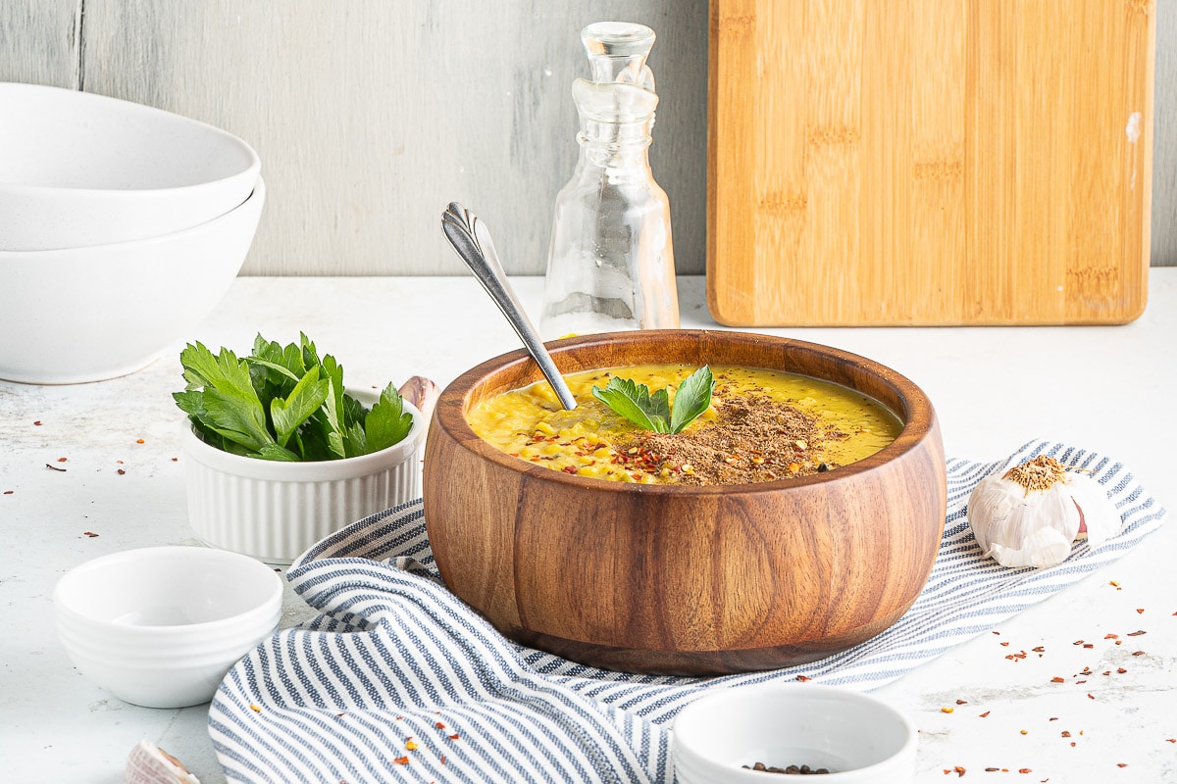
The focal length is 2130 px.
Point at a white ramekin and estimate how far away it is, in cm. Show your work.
Position in the image: (294, 494)
Endpoints: (188, 511), (419, 472)
Apparent size = √((419 − 188)² + (511 − 472)²) = 234 px
Actual size ≈ 9.5 cm
Depth = focal length × actual size ÷ apparent size = 2130 × 9.5 ÷ 234 = 86.5 cm
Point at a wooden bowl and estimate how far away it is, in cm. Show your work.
Position in the image: (685, 535)
Endpoints: (428, 524), (943, 528)
Apparent size = √((943 − 428)² + (528 − 524)²) = 515 px
Actual size ≈ 18.4 cm
Depth = focal length × actual size ÷ apparent size = 2130 × 18.4 ÷ 515 = 76.1 cm
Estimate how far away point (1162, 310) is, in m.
1.221
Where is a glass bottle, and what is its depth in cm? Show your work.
Position in the image: (611, 201)
Endpoints: (606, 330), (620, 23)
Apparent size = √((620 − 606)² + (330 − 23)²) = 307 px
Actual size ≈ 14.4 cm
Depth = focal length × actual size ÷ apparent size = 2130 × 14.4 ÷ 307 = 99.9 cm
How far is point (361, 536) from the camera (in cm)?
85.4
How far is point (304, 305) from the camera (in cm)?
123.0
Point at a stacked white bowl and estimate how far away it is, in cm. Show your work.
Position in the image: (164, 619)
Endpoints: (58, 634), (281, 603)
Apparent size = √((281 − 58)² + (634 − 603)²) = 225 px
Actual size ≈ 8.0 cm
Depth = focal length × actual size ÷ apparent size = 2130 × 8.0 ÷ 225 = 75.7 cm
